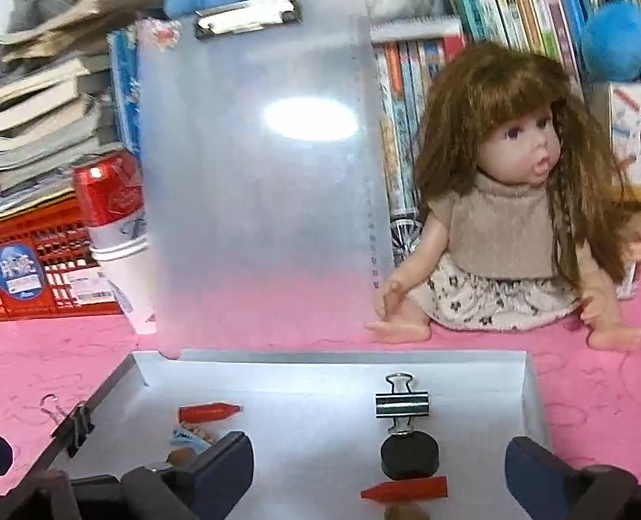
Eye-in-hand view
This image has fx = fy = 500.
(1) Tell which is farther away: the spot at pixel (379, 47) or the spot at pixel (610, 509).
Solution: spot at pixel (379, 47)
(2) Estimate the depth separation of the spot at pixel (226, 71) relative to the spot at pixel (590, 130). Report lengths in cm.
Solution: 10.3
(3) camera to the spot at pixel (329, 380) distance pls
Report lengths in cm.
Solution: 34.0
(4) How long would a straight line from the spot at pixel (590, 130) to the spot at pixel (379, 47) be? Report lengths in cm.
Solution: 20.6
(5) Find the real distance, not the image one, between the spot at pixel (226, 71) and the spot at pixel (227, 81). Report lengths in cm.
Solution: 1.0
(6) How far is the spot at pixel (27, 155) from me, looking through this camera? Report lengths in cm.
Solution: 49.0
